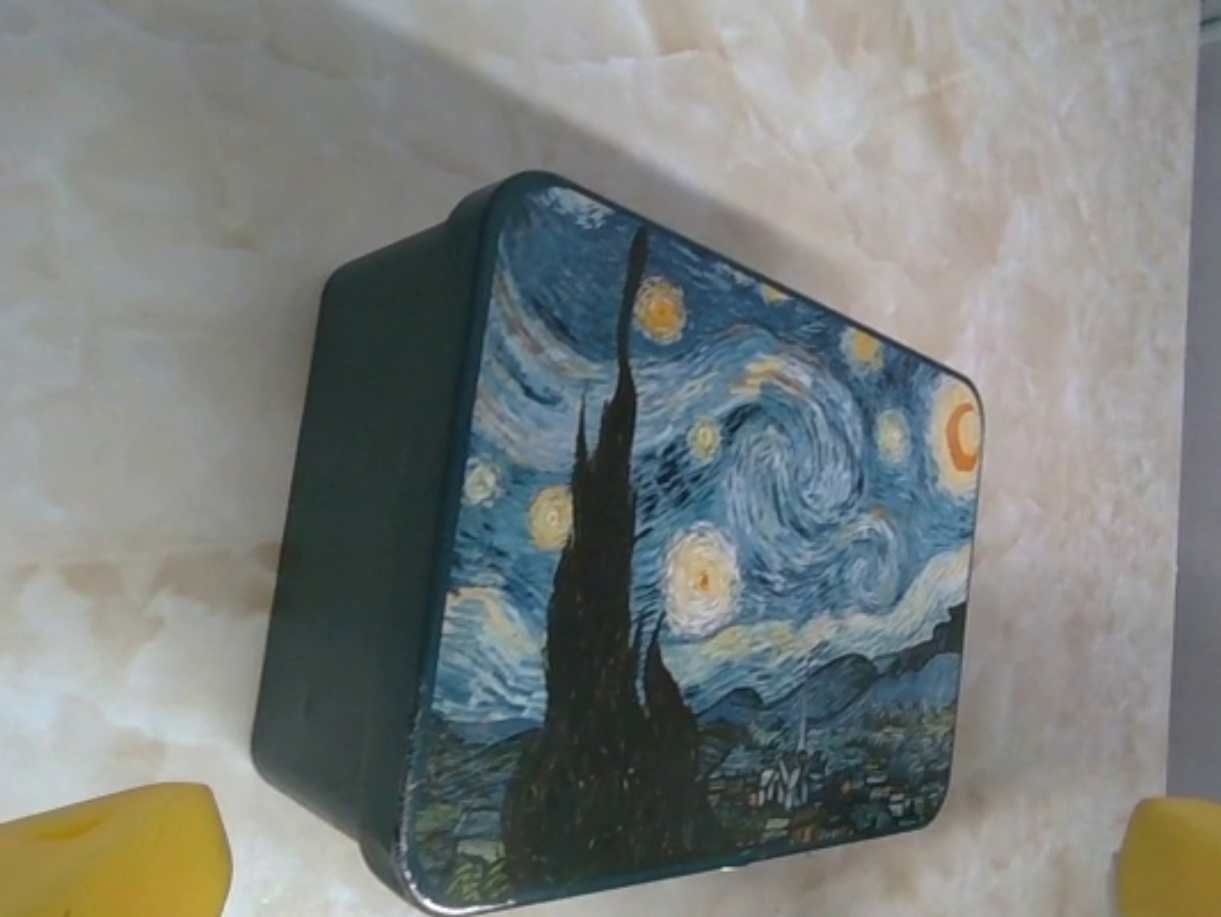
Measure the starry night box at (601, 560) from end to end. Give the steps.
Actual size ≈ 18.0 cm
Endpoints: (290, 513), (963, 616)
Apparent size = √((963 − 290)² + (616 − 513)²) = 681 px
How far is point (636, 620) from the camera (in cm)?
17.4
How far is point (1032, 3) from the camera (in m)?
0.45
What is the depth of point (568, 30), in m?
0.25
